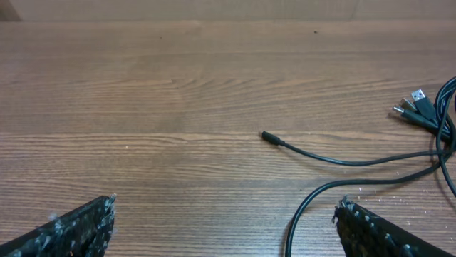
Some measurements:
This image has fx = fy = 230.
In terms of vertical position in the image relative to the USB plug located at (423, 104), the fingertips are further down.
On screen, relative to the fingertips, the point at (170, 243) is lower.
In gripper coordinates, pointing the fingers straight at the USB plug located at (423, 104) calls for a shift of 25.7 centimetres to the right and 3.2 centimetres down.
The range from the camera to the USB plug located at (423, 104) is 30.1 centimetres.
